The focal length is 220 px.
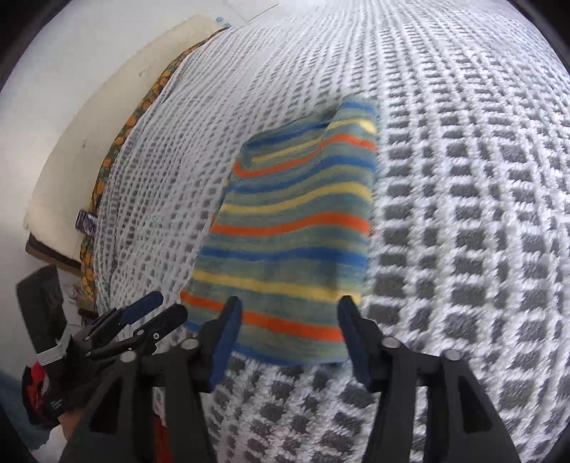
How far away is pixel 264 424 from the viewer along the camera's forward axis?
0.13 meters

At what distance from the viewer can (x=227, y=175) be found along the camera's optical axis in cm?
32.6

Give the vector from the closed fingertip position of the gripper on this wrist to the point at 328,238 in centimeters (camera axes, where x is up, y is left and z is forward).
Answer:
(4.0, -2.7, 1.8)

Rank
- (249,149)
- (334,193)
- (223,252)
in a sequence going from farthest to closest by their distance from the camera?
(249,149)
(223,252)
(334,193)

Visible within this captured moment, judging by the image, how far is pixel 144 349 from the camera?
4.70 inches

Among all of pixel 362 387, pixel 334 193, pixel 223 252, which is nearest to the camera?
pixel 362 387

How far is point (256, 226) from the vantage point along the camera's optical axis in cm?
19.8

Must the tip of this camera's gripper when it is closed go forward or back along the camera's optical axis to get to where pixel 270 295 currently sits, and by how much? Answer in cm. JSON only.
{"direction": "forward", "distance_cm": 2.6}

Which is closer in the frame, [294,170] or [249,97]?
[294,170]

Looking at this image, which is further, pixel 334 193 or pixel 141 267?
pixel 141 267

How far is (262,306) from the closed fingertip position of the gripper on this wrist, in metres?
0.03

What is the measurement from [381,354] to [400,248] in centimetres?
9.0

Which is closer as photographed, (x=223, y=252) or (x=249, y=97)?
(x=223, y=252)

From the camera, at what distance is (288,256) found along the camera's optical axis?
162mm

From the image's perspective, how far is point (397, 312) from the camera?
0.407 feet

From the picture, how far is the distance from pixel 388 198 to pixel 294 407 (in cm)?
17.7

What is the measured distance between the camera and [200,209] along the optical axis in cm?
33.0

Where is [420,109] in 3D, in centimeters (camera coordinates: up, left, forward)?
(13.8, -13.7, 16.3)

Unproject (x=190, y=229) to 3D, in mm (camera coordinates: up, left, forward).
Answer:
(23, 153, 323)

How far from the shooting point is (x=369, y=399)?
109 millimetres

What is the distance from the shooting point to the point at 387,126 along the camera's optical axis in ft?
0.60

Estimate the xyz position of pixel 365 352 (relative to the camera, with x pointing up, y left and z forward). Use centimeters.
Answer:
(-4.2, -3.0, 7.3)

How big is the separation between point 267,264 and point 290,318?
0.05m

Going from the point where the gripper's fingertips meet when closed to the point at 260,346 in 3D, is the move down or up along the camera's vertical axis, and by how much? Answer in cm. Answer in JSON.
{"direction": "down", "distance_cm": 3.5}

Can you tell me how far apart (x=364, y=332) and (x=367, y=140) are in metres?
0.16

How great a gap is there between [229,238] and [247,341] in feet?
0.33

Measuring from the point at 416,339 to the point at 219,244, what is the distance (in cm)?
18.6
